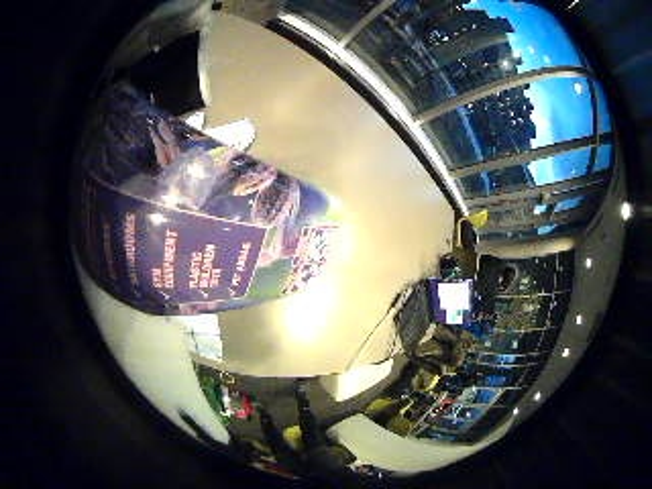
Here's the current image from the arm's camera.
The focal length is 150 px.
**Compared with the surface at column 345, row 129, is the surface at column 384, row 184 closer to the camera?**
No

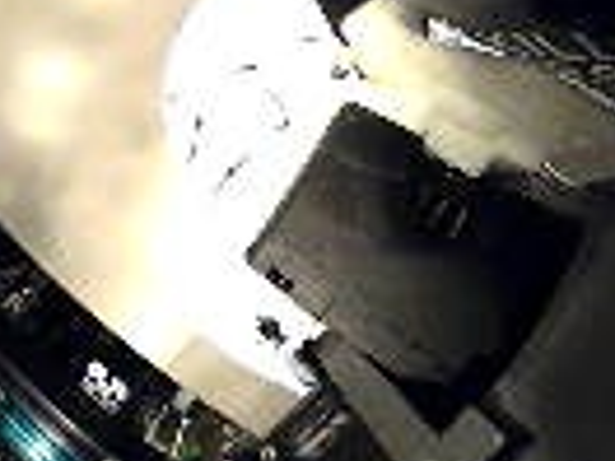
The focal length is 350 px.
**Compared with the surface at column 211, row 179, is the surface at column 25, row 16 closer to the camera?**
No

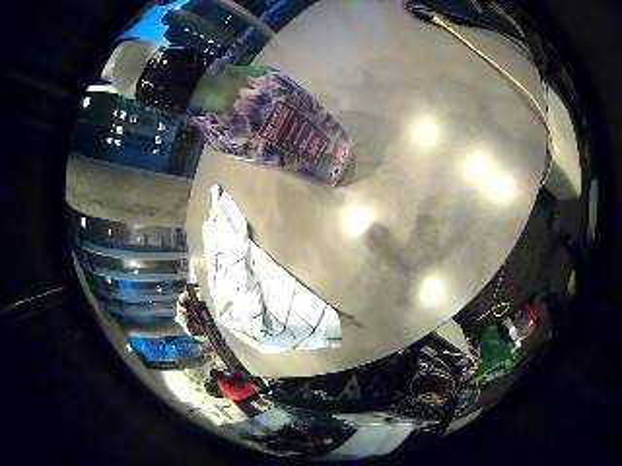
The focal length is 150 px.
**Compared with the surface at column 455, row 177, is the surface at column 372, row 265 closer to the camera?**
No

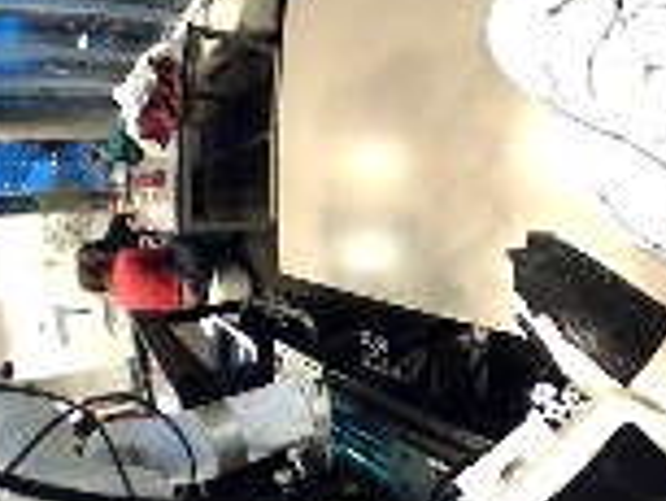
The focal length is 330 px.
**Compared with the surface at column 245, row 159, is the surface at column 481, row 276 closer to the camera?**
Yes

